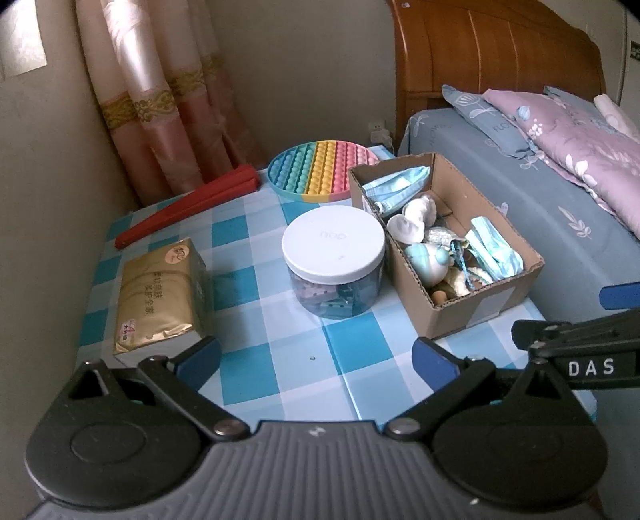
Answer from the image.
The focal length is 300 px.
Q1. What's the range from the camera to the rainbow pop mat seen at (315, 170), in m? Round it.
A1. 0.48 m, roughly.

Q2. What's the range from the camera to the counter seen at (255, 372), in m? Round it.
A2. 0.27 m, roughly.

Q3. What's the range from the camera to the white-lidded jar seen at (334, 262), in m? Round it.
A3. 0.26 m, roughly.

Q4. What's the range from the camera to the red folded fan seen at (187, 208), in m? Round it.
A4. 0.45 m, roughly.

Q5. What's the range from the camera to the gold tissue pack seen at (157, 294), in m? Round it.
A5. 0.26 m, roughly.

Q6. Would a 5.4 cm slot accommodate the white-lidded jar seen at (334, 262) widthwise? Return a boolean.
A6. false

